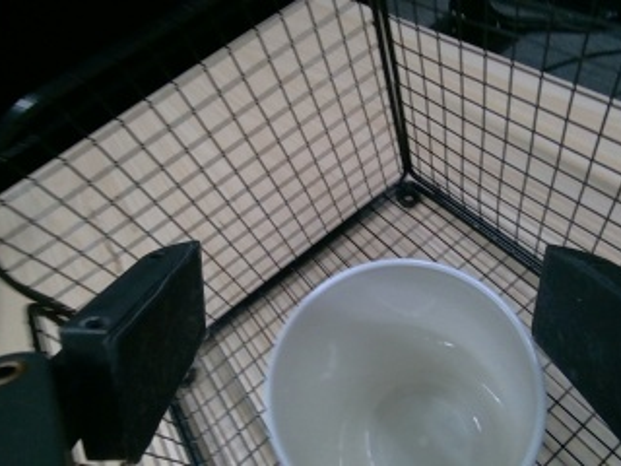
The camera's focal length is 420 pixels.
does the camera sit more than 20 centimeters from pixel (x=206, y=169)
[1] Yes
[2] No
1
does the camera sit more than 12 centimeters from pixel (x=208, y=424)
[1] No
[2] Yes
2
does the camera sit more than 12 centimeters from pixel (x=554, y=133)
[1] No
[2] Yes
2
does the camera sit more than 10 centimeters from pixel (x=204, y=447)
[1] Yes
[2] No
1
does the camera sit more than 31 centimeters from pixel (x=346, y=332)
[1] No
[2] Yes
1
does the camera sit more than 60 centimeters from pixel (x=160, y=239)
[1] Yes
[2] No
2
